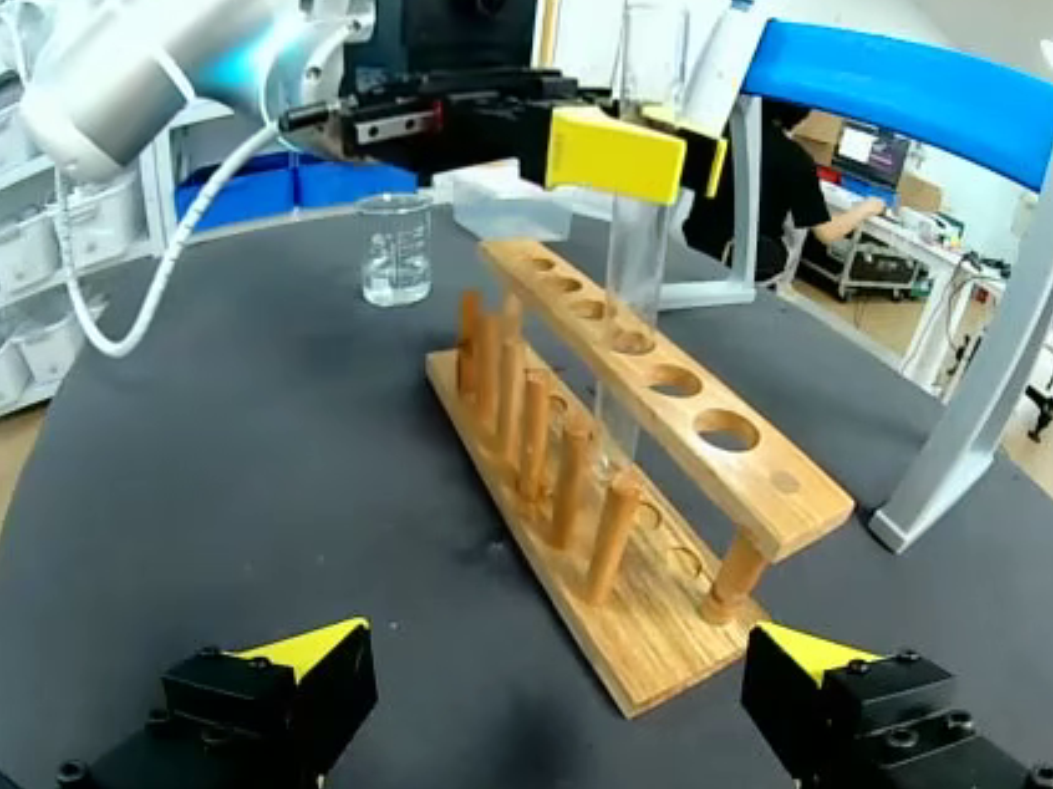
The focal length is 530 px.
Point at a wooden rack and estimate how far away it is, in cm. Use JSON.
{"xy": [660, 611], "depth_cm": 18.9}
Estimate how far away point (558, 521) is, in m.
0.203
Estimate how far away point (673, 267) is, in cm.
54.6
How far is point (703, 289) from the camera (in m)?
0.464
